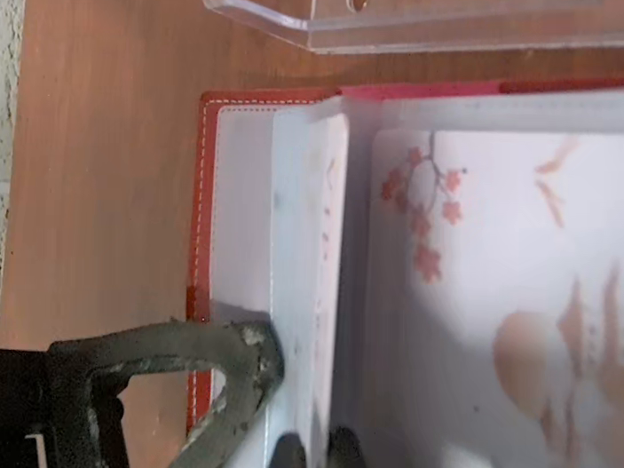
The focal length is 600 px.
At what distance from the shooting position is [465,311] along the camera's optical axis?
92mm

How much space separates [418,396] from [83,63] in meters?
0.273

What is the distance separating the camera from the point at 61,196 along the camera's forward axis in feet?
1.115

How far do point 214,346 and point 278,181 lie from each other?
0.046 metres

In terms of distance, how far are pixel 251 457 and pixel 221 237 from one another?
53 mm

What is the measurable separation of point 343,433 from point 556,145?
5.1 cm

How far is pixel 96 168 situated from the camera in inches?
11.43

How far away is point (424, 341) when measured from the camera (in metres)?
0.099

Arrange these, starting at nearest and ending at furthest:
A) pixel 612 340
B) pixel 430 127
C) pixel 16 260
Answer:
pixel 612 340 → pixel 430 127 → pixel 16 260

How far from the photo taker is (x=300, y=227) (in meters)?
0.133

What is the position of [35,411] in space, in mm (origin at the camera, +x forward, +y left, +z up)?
(182, 79, -46)

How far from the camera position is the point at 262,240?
0.151 m

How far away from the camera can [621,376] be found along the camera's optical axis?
0.243ft

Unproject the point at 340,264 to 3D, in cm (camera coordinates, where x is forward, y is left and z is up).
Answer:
(10.9, -0.5, -0.4)

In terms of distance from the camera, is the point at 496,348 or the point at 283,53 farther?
the point at 283,53

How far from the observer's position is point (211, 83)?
192 mm

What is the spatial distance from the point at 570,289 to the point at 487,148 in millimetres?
21

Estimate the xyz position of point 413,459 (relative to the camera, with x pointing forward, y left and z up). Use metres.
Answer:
(0.102, -0.016, -0.032)

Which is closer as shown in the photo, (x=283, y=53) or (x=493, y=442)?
(x=493, y=442)

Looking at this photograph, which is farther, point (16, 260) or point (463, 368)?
point (16, 260)

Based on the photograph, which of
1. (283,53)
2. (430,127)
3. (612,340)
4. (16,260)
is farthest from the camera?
(16,260)

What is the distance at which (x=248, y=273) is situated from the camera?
0.159 m

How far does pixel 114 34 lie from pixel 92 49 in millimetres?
32
